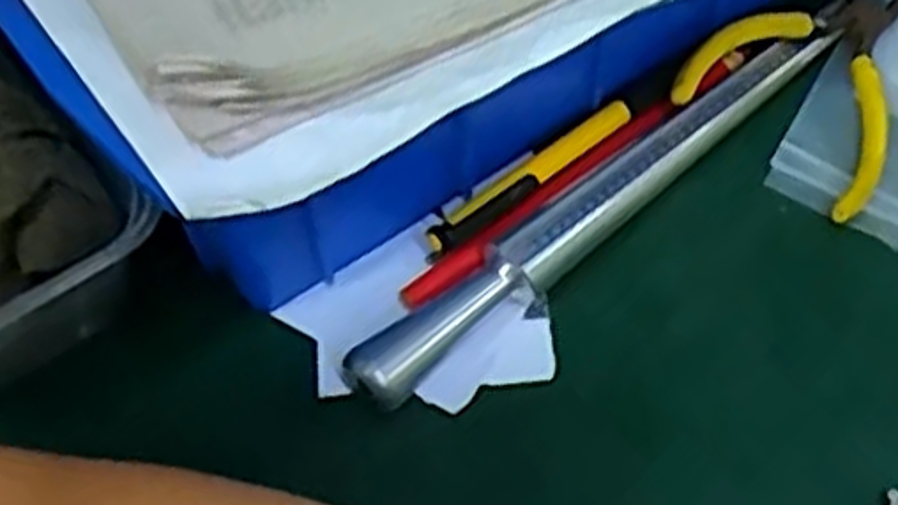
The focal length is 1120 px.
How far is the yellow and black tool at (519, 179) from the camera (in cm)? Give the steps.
Opposite edges: (429, 247), (627, 105)
Real size across the line of sight ≈ 8.2 cm
Size in pixels = sqrt((627 - 429)^2 + (247 - 105)^2) = 244 px
Distance = focal length * real size / size in pixels = 1120 * 8.2 / 244 = 37.6 cm
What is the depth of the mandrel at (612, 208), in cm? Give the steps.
Opposite edges: (362, 391), (832, 34)
Real size across the line of sight ≈ 19.9 cm
Size in pixels = sqrt((832 - 362)^2 + (391 - 34)^2) = 590 px
Distance = focal length * real size / size in pixels = 1120 * 19.9 / 590 = 37.8 cm
